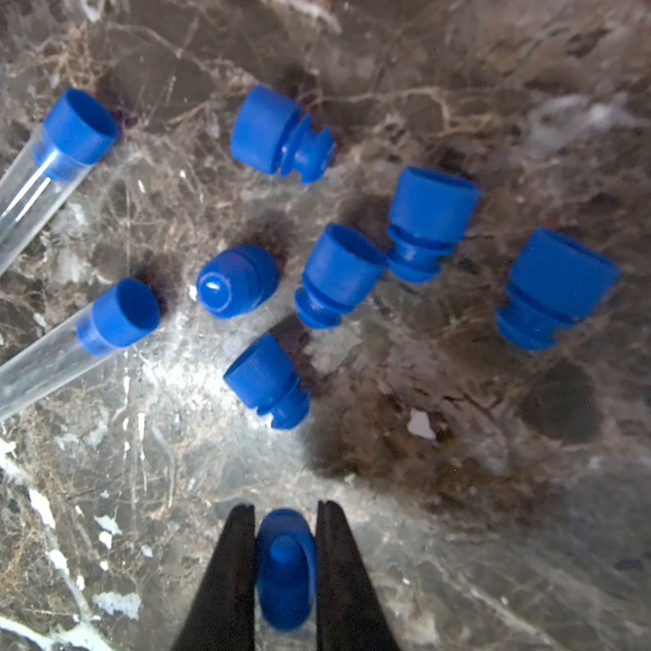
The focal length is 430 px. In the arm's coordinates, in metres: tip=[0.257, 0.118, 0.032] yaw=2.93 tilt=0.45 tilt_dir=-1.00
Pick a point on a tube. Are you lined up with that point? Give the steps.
Tube: at (75, 136)
Where the gripper would land: (281, 524)
Offset right in the picture ≈ -0.055 m
Offset up in the picture ≈ 0.081 m
Picture right, in the arm's axes = (cos(yaw), sin(yaw)) = (cos(2.93), sin(2.93)) = (-0.978, 0.210)
Picture up, in the arm's axes = (-sin(yaw), cos(yaw)) = (-0.210, -0.978)
Move = offset right × picture right + offset up × picture up = -0.055 × (-0.978, 0.210) + 0.081 × (-0.210, -0.978) = (0.037, -0.091) m
New position = tip + move = (0.257, 0.118) + (0.037, -0.091) = (0.294, 0.027) m
Length of the move = √(0.037² + (-0.091)²) = 0.098 m
Lined up (within 0.02 m)? 0.098 ≥ 0.02, so no
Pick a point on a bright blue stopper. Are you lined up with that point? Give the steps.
Bright blue stopper: at (434, 202)
Where the gripper would land: (281, 524)
Offset right in the picture ≈ 0.029 m
Offset up in the picture ≈ 0.067 m
Picture right, in the arm's axes = (cos(yaw), sin(yaw)) = (cos(2.93), sin(2.93)) = (-0.978, 0.210)
Picture up, in the arm's axes = (-sin(yaw), cos(yaw)) = (-0.210, -0.978)
Move = offset right × picture right + offset up × picture up = 0.029 × (-0.978, 0.210) + 0.067 × (-0.210, -0.978) = (-0.042, -0.059) m
New position = tip + move = (0.257, 0.118) + (-0.042, -0.059) = (0.215, 0.059) m
Length of the move = √((-0.042)² + (-0.059)²) = 0.072 m
Lined up (within 0.02 m)? 0.072 ≥ 0.02, so no
